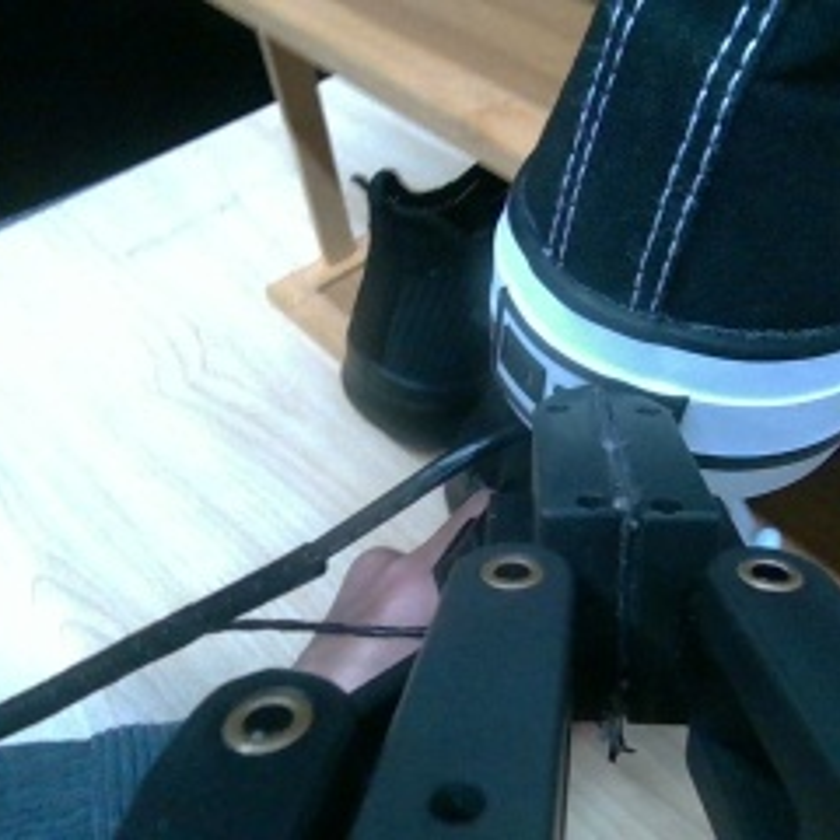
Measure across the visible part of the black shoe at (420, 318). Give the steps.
Physical size ≈ 11.0 cm
Opposite edges: (409, 441), (432, 194)
Apparent size = √((432 − 409)² + (441 − 194)²) = 248 px
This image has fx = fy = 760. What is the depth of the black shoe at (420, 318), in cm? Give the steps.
Depth = focal length × physical size ÷ apparent size = 760 × 11.0 ÷ 248 = 33.7 cm
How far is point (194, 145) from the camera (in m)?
0.530
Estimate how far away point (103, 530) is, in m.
0.343
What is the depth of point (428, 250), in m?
0.292
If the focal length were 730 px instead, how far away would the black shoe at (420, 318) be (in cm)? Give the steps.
Depth = focal length × physical size ÷ apparent size = 730 × 11.0 ÷ 248 = 32.4 cm
